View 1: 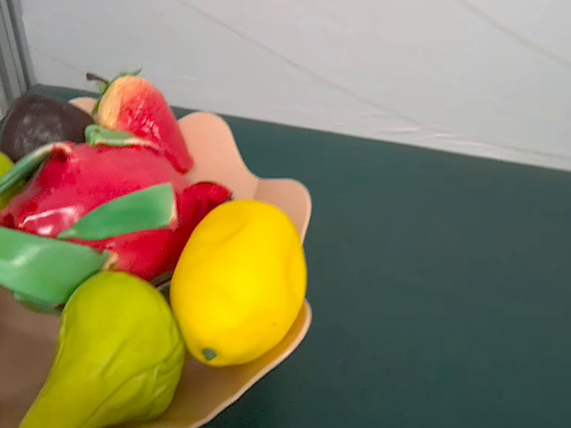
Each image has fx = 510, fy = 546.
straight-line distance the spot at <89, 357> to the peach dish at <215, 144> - 19.1 cm
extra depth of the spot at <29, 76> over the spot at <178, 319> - 24.2 cm
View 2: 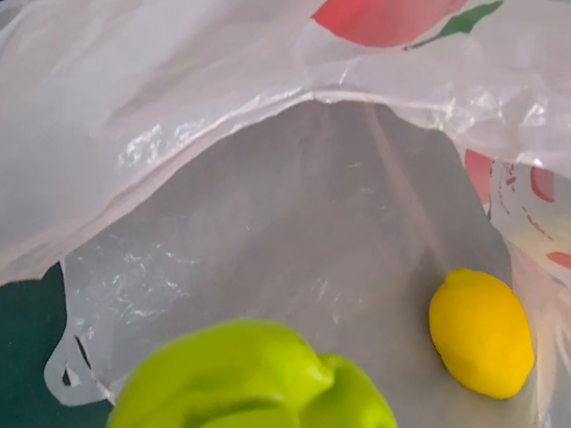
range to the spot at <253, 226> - 34.4 cm
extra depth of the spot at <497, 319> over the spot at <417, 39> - 19.2 cm
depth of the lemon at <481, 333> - 36.8 cm
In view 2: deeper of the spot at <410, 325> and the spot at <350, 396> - the spot at <410, 325>
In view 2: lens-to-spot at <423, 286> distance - 40.1 cm
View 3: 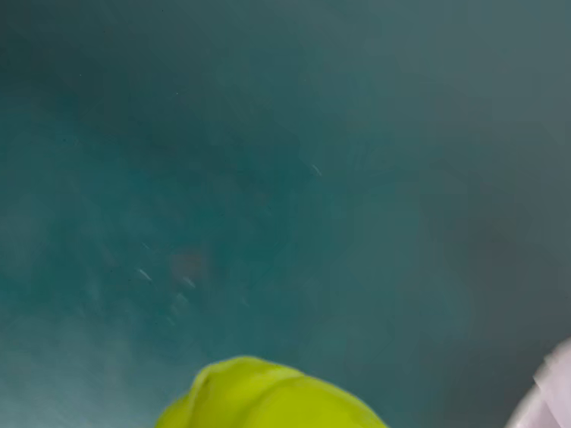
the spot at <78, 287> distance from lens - 19.8 cm
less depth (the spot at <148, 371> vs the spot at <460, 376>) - the spot at <148, 371>
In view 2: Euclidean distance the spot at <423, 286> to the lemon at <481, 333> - 5.3 cm
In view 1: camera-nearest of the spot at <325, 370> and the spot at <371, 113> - the spot at <325, 370>
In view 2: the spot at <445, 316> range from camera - 37.7 cm
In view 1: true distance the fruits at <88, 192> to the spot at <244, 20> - 23.8 cm
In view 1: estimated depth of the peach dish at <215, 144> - 35.9 cm
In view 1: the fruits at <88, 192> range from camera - 24.1 cm
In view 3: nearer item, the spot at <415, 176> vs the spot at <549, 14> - the spot at <415, 176>
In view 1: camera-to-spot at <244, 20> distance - 42.4 cm
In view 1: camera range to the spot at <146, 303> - 21.7 cm
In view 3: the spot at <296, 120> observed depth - 24.8 cm
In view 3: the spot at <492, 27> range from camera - 32.0 cm
